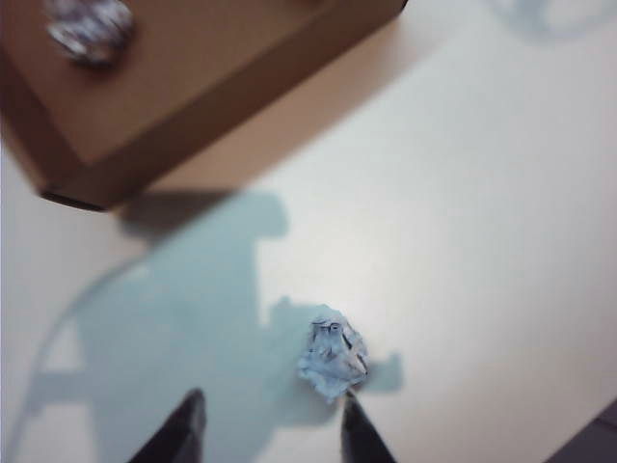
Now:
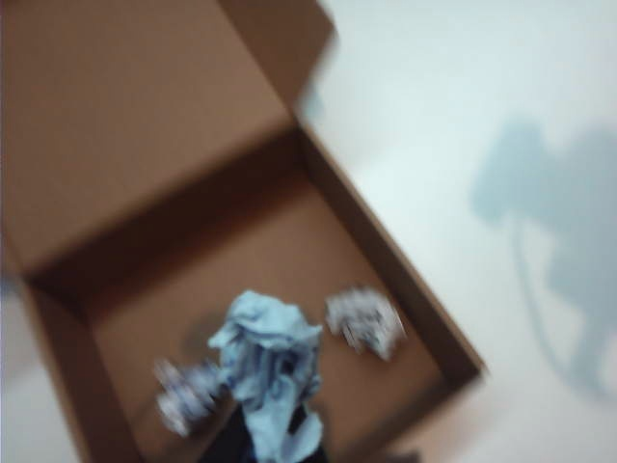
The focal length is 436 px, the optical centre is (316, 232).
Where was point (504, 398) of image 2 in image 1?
[447, 36]
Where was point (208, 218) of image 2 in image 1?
out of view
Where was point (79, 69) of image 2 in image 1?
out of view
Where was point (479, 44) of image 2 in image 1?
out of view
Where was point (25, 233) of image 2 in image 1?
out of view
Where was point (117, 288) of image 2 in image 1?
out of view
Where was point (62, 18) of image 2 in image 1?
out of view
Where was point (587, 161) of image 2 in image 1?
out of view
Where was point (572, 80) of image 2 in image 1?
out of view
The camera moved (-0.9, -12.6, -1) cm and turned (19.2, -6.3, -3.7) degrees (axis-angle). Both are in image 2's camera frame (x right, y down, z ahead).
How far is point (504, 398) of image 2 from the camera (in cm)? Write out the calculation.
Same point in image 1: (447, 36)
Lens distortion: small
Without the rotation = (447, 36) rotated by (-19.2, 6.3, 3.7) degrees = (495, 199)
Shift in y = 199 - 398 = -199 px
Pixels from centre = 199 - 232 = -33 px
Depth = (focal length * move down - pixels from centre * move ahead) / shift = (436 * (-12.6) - (-33) * (-1)) / (-199) = (-5493.6 - 33) / (-199) = -5526.6 / (-199) = 27.8 cm
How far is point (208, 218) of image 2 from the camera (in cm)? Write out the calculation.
Same point in image 1: out of view, so can't triangulate
Depth: about 32.6 cm
